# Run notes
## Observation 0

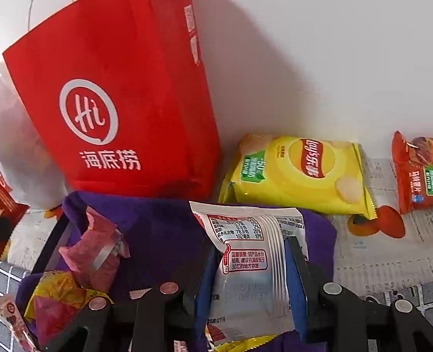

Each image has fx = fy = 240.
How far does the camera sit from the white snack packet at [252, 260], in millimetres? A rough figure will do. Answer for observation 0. I'd say 99mm.
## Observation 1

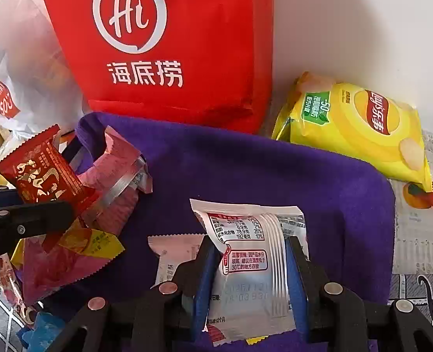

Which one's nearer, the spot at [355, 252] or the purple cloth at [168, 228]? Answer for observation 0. Closer: the spot at [355, 252]
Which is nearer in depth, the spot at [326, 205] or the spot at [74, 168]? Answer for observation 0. The spot at [326, 205] is closest.
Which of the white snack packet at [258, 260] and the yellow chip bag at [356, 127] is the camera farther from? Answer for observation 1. Farther: the yellow chip bag
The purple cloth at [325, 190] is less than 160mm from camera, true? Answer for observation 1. no
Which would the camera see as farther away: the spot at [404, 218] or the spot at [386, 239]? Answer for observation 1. The more distant is the spot at [404, 218].
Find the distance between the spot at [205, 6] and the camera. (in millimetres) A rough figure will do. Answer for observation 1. Roughly 142mm from the viewpoint.
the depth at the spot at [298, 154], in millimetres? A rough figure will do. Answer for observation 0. It's 285mm away.
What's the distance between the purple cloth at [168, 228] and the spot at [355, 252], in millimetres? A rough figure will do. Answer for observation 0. About 221mm.
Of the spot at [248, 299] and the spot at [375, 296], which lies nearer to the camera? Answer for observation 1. The nearer one is the spot at [248, 299].
